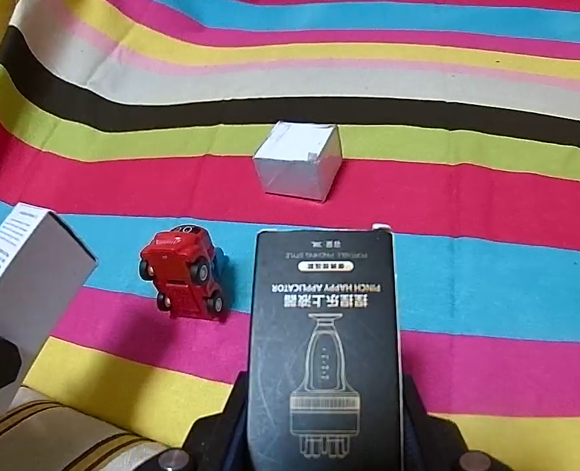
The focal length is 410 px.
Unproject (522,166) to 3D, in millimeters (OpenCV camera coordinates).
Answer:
(167, -54, 262)

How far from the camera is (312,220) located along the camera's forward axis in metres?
0.261

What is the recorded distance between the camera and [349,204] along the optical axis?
0.264 meters

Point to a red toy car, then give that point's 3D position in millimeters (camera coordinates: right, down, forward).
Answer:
(185, 278), at (-53, 21, 204)

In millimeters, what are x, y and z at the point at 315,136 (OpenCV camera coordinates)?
(15, -63, 258)

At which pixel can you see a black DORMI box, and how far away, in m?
(325, 368), 0.094 m

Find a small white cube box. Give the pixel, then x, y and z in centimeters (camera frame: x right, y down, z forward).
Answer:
[299,161], at (0.5, -4.5, 24.9)

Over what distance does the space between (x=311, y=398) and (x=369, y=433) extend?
16mm

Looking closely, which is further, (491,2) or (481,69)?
(491,2)

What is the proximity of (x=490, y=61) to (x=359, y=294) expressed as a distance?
0.384 metres

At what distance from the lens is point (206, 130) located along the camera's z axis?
13.86 inches

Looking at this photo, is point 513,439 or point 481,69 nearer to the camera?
point 513,439

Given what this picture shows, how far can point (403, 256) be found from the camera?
9.09 inches

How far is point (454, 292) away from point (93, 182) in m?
0.309

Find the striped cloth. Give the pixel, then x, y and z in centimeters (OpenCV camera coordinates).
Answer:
[521,274], at (13.1, 2.0, 20.7)

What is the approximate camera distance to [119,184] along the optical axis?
0.330 meters

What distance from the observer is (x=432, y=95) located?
33.4 cm

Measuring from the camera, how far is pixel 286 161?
0.829ft

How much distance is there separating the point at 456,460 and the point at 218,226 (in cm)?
22.5

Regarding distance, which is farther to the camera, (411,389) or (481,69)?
(481,69)

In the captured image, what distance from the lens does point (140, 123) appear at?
15.20 inches
